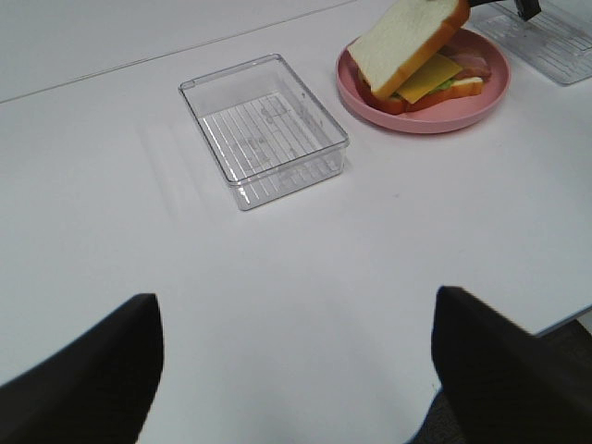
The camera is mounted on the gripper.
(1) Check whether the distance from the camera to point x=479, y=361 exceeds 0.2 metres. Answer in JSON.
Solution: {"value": false}
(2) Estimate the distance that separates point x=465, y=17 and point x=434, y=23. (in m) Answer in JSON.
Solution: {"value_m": 0.031}
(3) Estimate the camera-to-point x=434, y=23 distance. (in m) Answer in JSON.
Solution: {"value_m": 0.491}
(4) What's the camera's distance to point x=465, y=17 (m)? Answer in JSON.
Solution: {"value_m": 0.478}
